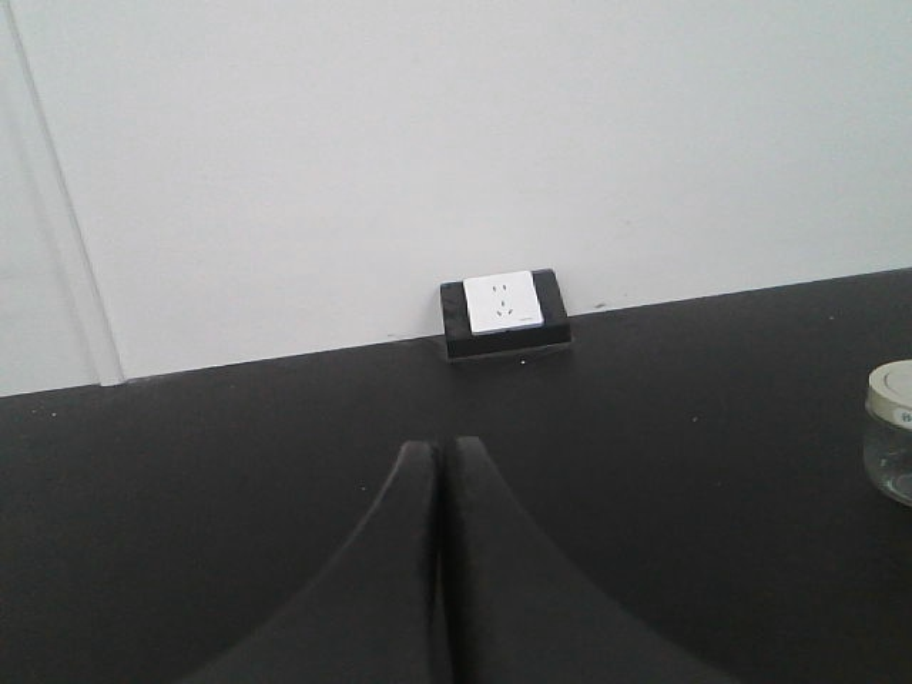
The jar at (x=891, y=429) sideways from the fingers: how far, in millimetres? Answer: Right 295 mm.
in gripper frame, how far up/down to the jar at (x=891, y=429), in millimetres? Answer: Down 168 mm.
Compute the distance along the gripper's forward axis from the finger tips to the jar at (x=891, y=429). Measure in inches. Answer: 11.2 in.
